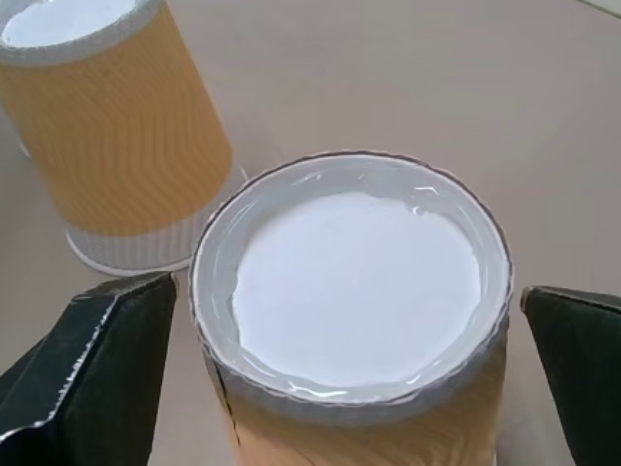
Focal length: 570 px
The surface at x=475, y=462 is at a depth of 0.095 meters.
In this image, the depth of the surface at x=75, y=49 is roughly 0.159 meters.
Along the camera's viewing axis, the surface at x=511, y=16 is 0.307 meters out.
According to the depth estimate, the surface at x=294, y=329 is 0.092 meters from the camera.
